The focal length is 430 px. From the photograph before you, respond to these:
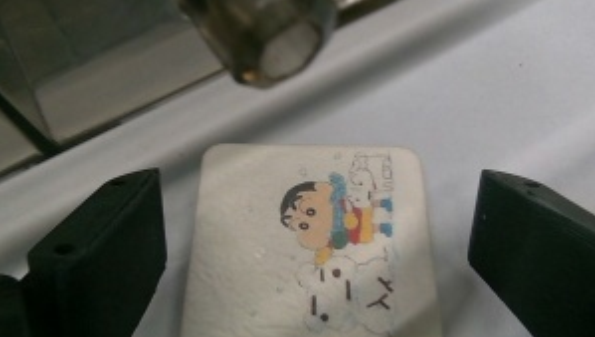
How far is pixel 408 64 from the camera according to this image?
135 mm

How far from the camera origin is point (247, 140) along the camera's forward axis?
0.123 m

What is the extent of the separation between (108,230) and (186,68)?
0.259 feet

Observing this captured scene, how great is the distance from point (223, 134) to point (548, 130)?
9.3 cm

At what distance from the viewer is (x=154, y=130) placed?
0.411 ft

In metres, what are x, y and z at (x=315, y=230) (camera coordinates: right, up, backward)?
(0.004, -0.015, -0.107)

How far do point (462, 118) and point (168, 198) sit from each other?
0.086 metres

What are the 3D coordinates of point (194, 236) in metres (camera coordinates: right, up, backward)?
(-0.026, -0.017, -0.108)

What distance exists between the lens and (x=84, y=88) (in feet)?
0.428

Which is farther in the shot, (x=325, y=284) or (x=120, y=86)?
(x=120, y=86)

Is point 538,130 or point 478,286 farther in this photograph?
point 538,130

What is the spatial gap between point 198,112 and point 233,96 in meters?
0.012

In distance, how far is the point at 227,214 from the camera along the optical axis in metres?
0.110

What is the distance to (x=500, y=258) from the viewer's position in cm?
8.4

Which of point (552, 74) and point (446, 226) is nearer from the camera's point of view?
point (446, 226)

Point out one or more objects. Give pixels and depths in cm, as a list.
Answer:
- cartoon-printed card (313, 262): 10.3 cm

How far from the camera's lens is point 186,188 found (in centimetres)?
11.7

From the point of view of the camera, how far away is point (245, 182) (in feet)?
0.374
